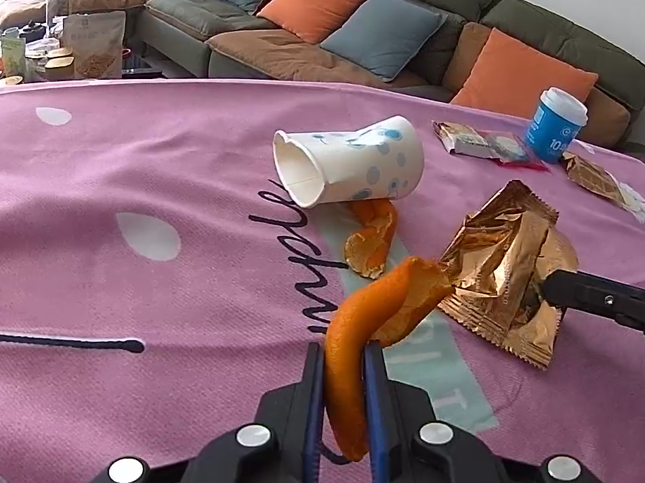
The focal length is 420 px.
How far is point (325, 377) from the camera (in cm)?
11.3
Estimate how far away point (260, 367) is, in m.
0.163
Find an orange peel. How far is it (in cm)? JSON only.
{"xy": [368, 246], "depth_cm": 22.0}
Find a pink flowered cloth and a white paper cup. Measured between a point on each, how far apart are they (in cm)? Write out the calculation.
Pink flowered cloth: at (131, 210), depth ≈ 19.5 cm
White paper cup: at (376, 160), depth ≈ 22.2 cm
Offset across the image ≈ 13.0 cm
Depth offset = 22.2 − 19.5 = 2.7 cm
Total distance = √(offset across the image² + depth offset²) = √(13.0² + 2.7²) = 13.3 cm
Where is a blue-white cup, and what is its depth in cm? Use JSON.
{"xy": [560, 115], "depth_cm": 39.6}
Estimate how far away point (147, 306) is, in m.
0.167
